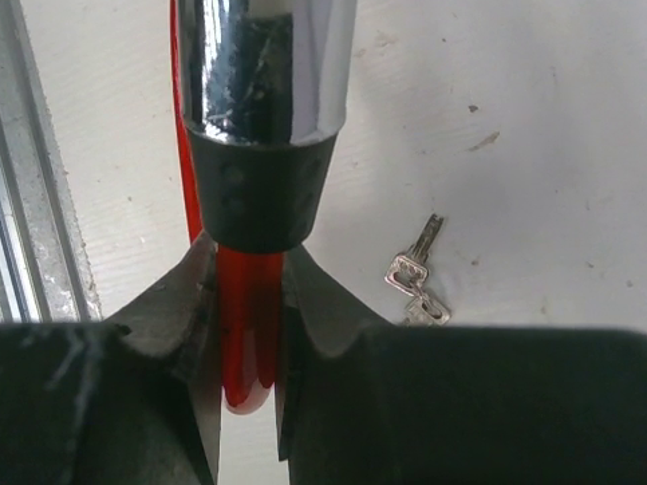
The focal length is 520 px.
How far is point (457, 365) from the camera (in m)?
0.03
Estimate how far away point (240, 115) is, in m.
0.08
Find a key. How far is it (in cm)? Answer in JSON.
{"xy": [406, 273], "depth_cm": 25.3}
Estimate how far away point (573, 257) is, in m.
0.23
